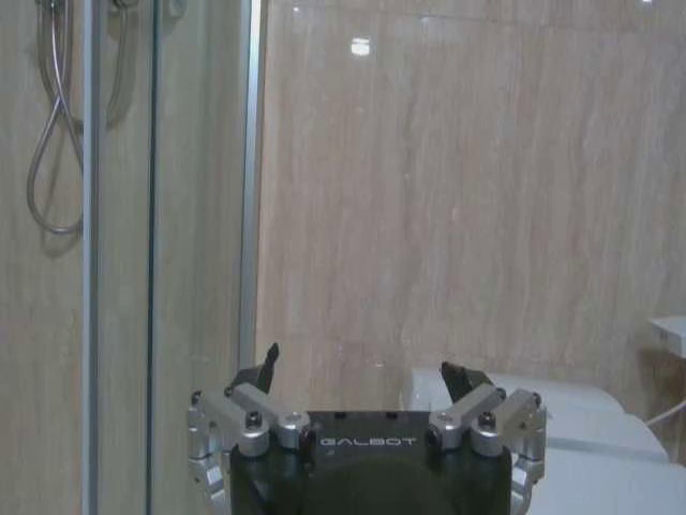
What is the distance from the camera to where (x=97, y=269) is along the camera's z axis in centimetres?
36.2

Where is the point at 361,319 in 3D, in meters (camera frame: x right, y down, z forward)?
(0.039, 0.097, 0.823)

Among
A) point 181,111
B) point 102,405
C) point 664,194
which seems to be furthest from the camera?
point 664,194

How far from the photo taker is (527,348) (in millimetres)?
814

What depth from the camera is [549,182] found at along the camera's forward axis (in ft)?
2.672

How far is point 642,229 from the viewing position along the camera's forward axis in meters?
0.799

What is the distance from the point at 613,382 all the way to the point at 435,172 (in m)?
0.552

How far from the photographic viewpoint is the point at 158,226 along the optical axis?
46.2cm

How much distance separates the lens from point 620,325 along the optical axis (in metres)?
0.800

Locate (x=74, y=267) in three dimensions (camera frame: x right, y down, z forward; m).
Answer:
(-0.677, 0.006, 0.867)

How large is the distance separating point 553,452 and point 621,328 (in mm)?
451

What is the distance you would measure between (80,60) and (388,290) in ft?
2.725

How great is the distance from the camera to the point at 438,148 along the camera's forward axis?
82.5 centimetres

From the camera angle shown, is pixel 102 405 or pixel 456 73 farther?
pixel 456 73

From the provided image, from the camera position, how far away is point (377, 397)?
82.2 centimetres

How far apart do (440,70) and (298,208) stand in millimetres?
419

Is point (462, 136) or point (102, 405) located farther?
point (462, 136)

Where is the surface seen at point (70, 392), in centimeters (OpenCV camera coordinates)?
(-69.7, 24.3, 88.0)

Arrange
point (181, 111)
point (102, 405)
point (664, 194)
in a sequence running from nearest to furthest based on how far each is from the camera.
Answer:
point (102, 405) → point (181, 111) → point (664, 194)

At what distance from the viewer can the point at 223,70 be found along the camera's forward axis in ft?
2.155

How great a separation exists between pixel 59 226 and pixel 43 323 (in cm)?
19.0

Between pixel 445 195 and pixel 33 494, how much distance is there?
3.824 ft

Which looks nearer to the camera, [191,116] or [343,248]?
[191,116]
